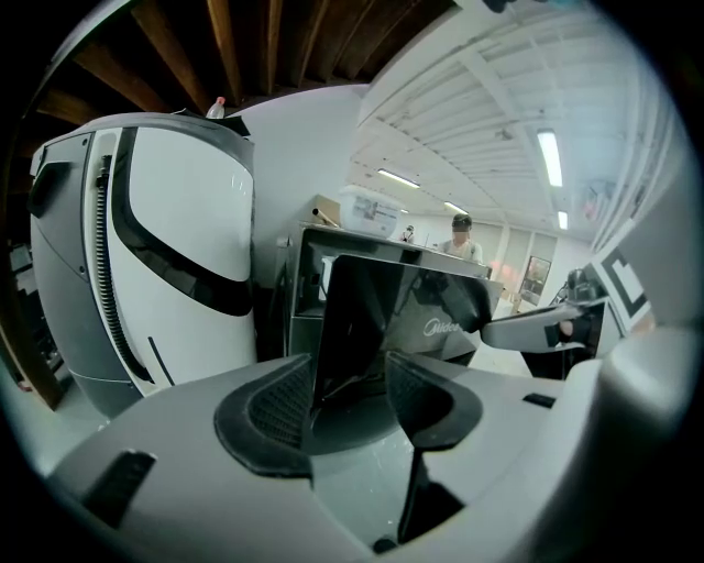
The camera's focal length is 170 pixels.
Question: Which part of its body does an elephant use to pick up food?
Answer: An elephant picks up food with its trunk.

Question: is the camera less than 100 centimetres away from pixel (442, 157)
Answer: Nope.

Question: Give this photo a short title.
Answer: Gripper at the Microwave Door

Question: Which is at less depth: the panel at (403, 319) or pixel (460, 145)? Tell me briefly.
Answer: The nearer one is the panel at (403, 319).

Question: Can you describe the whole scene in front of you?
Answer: A gripper with black textured fingers is at the dark open door of a Midea microwave, with a clear plastic tub on top of the appliance. A large white and grey machine with a black curved stripe stands on the left. Behind is a bright room with a white ceiling, strip lights and a person wearing a cap, while dark wooden beams run overhead at the upper left.

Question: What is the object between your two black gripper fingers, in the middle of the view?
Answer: a dark, glossy microwave door, standing open

